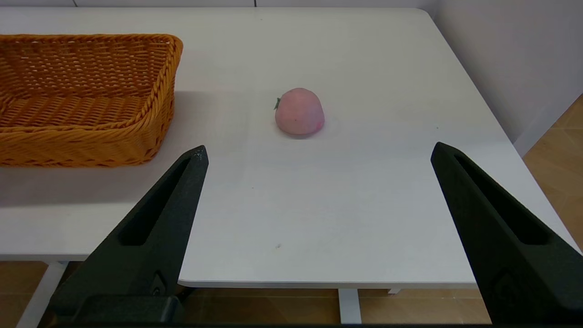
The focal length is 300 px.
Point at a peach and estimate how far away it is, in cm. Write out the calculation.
Position in the image: (299, 111)
Opposite edges: (289, 90), (307, 137)
Apparent size = sqrt((307 - 289)**2 + (137 - 90)**2) = 50 px
Actual size ~ 6.7 cm
Depth = focal length * actual size / apparent size = 300 * 6.7 / 50 = 40.2 cm
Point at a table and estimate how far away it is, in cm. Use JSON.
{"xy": [319, 205], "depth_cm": 34.1}
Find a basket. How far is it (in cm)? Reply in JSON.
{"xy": [91, 137], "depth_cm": 30.7}
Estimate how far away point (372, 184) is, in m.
0.360
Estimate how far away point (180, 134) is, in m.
0.418
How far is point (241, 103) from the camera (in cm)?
46.2
